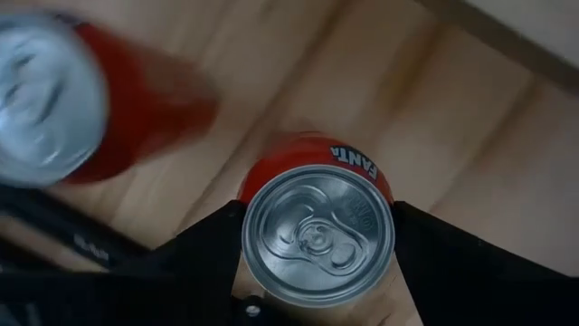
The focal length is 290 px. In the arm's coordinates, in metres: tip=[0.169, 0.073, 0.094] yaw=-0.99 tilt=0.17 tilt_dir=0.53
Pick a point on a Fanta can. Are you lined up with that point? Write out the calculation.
Fanta can: at (318, 236)
Where the gripper would land: (318, 216)
Gap right in the picture: about -0.001 m
Gap up in the picture: about -0.004 m
Picture right, in the arm's axes = (cos(yaw), sin(yaw)) = (cos(-0.99), sin(-0.99)) = (0.549, -0.836)
Picture up, in the arm's axes = (-sin(yaw), cos(yaw)) = (0.836, 0.549)
Move = gap right * picture right + gap up * picture up = -0.001 * (0.549, -0.836) + (-0.004) * (0.836, 0.549) = (-0.004, -0.001) m
Target = tip + move = (0.169, 0.073) + (-0.004, -0.001) = (0.165, 0.072) m
Distance to move = sqrt((-0.004)^2 + (-0.001)^2) = 0.004 m
Lined up (within 0.02 m)? 0.004 < 0.02, so yes
